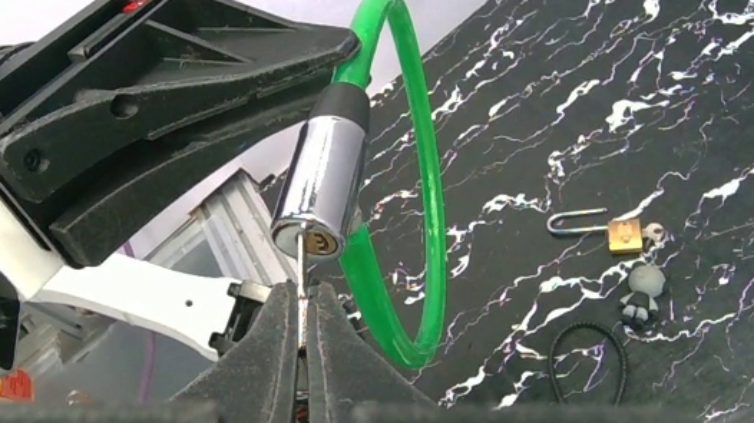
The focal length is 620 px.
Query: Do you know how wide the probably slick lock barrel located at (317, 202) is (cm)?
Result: roughly 2.0 cm
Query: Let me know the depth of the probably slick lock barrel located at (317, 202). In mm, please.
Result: roughly 164 mm
